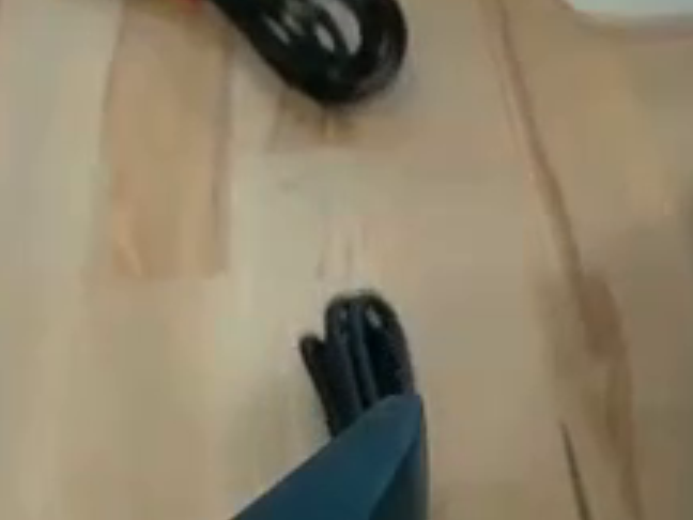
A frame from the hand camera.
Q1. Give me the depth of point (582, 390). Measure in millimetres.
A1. 277 millimetres

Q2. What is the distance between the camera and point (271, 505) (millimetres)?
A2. 81 millimetres

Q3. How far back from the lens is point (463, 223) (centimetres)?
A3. 32.1 centimetres

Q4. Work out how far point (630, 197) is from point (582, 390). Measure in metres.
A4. 0.074 metres

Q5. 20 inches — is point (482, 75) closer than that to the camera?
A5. yes

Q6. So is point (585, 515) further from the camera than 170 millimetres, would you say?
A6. yes

